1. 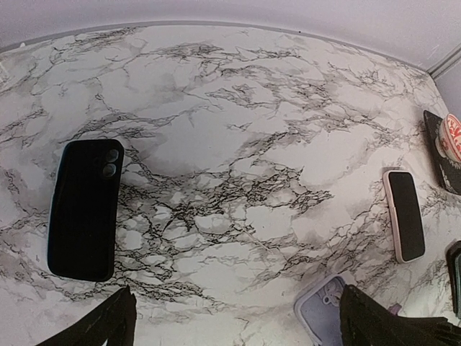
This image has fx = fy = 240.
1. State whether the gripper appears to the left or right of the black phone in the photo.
right
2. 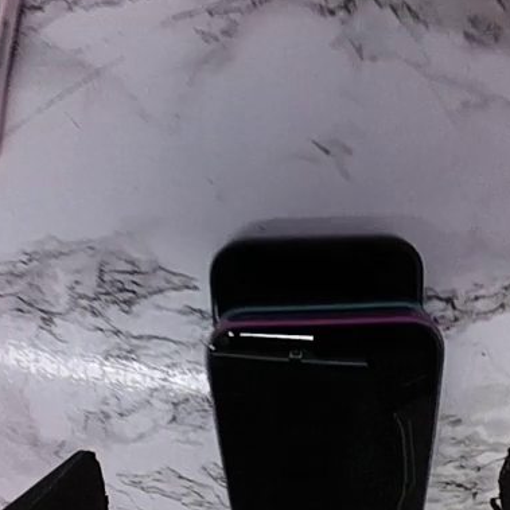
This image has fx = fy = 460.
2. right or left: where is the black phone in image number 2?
right
